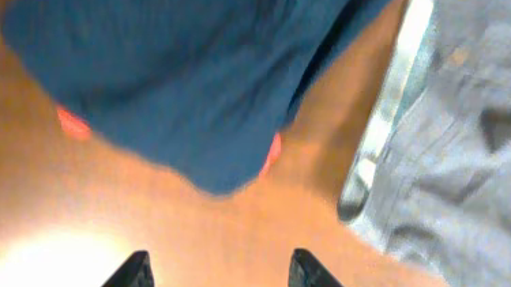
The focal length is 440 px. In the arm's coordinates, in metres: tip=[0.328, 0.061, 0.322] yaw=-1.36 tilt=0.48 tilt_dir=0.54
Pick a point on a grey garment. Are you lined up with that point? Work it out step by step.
Grey garment: at (510, 201)
Going straight down, the gripper lands at: (283, 151)
Error right in the image ≈ 0.203 m
Error up in the image ≈ -0.041 m
Image right, in the arm's axes = (cos(yaw), sin(yaw)) = (cos(-1.36), sin(-1.36)) = (0.209, -0.978)
Image up, in the arm's axes = (-sin(yaw), cos(yaw)) = (0.978, 0.209)
Move = error right × image right + error up × image up = 0.203 × (0.209, -0.978) + (-0.041) × (0.978, 0.209) = (0.002, -0.207) m
Goal = tip + move = (0.328, 0.061) + (0.002, -0.207) = (0.330, -0.146) m
Distance to move = √(0.002² + (-0.207)²) = 0.207 m
Lined up (within 0.02 m)? 0.207 ≥ 0.02, so no
